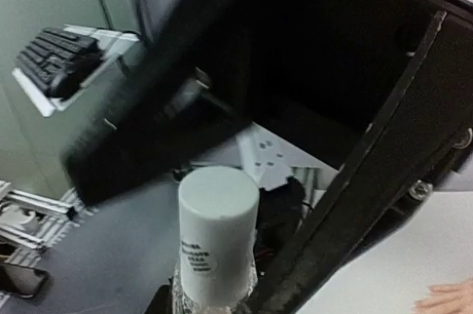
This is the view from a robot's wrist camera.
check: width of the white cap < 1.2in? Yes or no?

yes

